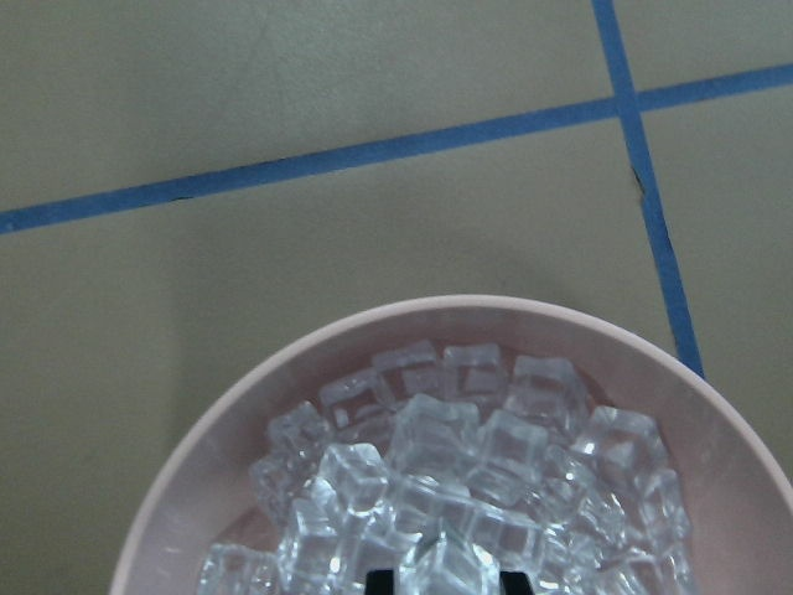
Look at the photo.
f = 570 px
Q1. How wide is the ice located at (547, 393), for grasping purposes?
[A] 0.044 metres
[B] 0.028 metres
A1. B

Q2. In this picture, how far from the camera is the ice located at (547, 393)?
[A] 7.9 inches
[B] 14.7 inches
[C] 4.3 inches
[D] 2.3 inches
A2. A

